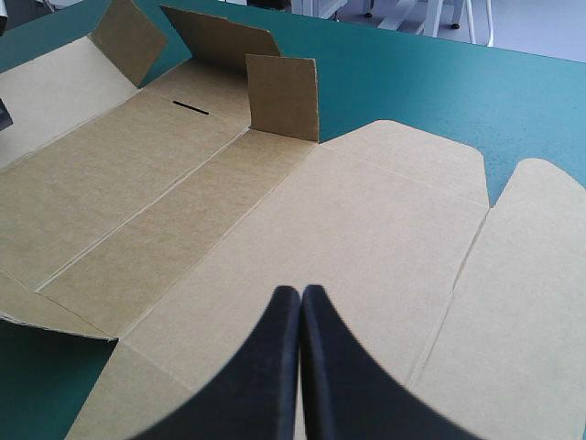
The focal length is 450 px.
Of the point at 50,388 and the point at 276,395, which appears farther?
the point at 50,388

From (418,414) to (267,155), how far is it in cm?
43.0

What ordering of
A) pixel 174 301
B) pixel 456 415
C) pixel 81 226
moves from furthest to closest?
pixel 81 226, pixel 174 301, pixel 456 415

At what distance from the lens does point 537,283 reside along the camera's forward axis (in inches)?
14.15

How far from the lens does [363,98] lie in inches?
22.77

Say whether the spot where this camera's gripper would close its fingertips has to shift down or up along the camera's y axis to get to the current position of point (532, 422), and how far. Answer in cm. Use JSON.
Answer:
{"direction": "down", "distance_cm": 10.5}

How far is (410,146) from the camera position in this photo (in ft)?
1.638

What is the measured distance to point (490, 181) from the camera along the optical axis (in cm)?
45.3

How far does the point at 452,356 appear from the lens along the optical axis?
0.313 metres

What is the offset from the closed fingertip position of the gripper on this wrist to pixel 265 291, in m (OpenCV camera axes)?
(-0.022, 0.039, 0.229)

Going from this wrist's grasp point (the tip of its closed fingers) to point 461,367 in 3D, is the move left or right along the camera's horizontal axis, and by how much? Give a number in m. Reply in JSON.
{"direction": "right", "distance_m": 0.112}

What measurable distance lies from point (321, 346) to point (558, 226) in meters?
0.393

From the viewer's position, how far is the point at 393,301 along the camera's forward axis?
0.347 meters

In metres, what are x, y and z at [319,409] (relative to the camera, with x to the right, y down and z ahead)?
(0.004, 0.031, 0.068)

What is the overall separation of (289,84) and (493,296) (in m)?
0.281

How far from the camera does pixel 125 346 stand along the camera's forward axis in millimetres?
316

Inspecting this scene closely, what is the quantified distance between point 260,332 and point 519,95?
58.9cm

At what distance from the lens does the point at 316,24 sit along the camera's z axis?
76.5 centimetres

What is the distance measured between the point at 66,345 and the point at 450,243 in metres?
0.310

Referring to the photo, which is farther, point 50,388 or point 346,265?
point 346,265

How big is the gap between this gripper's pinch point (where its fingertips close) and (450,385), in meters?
0.221

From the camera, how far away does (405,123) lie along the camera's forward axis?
0.534m

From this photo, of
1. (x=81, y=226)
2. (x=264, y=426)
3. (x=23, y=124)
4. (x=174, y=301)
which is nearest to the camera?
(x=264, y=426)

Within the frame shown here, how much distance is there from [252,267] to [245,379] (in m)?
0.295

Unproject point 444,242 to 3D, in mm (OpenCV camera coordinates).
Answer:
(132, 38, 393)

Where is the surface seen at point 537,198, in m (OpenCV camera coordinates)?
(0.233, 0.000, 0.433)

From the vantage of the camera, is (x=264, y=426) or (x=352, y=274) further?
(x=352, y=274)
